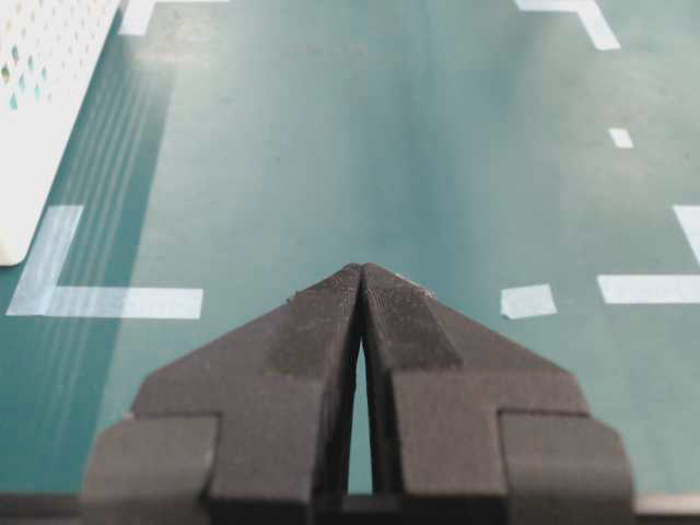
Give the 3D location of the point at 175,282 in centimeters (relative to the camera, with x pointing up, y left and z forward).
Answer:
(-1.1, 7.6, 32.6)

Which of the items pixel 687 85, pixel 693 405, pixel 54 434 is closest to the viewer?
pixel 54 434

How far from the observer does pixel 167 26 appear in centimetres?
47.5

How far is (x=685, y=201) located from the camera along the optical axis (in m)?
0.380

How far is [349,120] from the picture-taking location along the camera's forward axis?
0.414 metres

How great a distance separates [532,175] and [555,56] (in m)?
0.130

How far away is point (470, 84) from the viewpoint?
0.445m

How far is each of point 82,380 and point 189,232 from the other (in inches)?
3.64

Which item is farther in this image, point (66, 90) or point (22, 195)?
point (66, 90)

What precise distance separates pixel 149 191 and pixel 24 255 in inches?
2.76

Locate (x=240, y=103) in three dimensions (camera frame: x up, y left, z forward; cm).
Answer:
(9.4, 5.9, 42.1)

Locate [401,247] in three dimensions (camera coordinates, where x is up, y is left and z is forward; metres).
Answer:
(0.005, -0.032, 0.347)

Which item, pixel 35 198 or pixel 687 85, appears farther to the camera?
pixel 687 85

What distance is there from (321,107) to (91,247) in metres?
0.162

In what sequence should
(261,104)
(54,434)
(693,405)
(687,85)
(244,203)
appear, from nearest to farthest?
(54,434) < (693,405) < (244,203) < (261,104) < (687,85)

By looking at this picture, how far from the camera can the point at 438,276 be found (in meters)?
0.336

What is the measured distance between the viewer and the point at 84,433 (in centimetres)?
27.3

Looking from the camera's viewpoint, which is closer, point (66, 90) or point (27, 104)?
point (27, 104)

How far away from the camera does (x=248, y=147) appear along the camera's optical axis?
39.4 cm

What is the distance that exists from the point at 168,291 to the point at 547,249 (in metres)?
0.187

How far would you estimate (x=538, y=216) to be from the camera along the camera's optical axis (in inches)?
14.44

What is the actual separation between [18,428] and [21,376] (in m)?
0.024

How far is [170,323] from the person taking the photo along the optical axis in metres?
0.310
